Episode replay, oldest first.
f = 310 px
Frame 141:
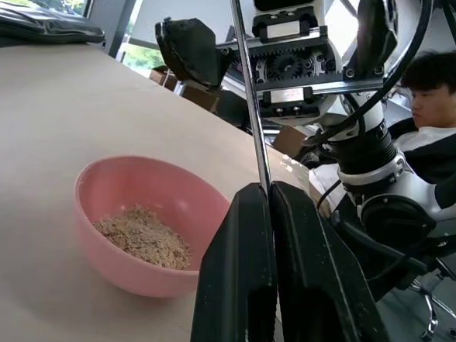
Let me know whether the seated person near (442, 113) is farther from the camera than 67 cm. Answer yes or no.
yes
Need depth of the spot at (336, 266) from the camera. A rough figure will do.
around 6 cm
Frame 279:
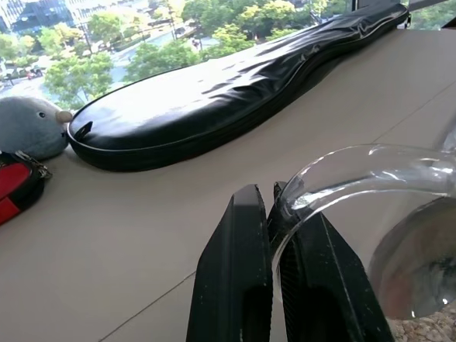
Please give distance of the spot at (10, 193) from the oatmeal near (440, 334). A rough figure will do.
around 29 cm
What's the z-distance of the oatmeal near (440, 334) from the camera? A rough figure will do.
around 11 cm
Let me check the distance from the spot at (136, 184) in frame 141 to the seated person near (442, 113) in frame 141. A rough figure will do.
around 101 cm
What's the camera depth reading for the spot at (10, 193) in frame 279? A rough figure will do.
around 25 cm
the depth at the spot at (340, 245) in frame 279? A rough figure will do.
around 7 cm
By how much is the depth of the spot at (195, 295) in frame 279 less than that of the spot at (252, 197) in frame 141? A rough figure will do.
2 cm
